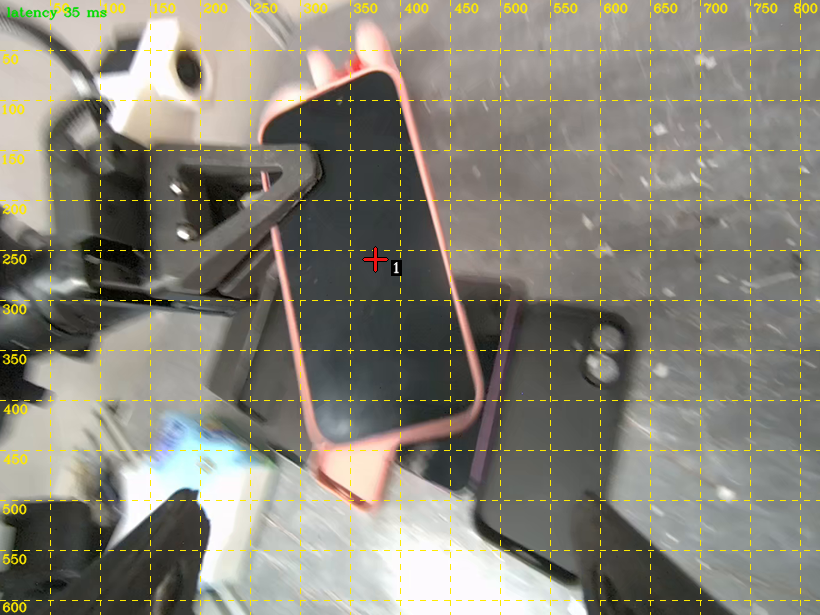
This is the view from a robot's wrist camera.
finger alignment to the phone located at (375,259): Left: 0.008 m, up: 0.021 m.
